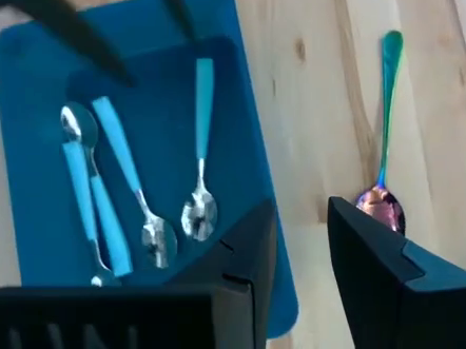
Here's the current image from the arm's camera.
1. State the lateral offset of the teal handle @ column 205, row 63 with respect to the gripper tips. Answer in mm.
75 mm left
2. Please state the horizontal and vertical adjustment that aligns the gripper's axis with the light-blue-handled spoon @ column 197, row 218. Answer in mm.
77 mm left; 90 mm down
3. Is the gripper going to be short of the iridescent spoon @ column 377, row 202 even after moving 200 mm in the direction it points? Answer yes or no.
no
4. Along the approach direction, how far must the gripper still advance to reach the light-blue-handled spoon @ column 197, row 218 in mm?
154 mm
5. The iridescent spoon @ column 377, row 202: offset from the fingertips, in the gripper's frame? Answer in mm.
71 mm right; 75 mm down; 154 mm forward
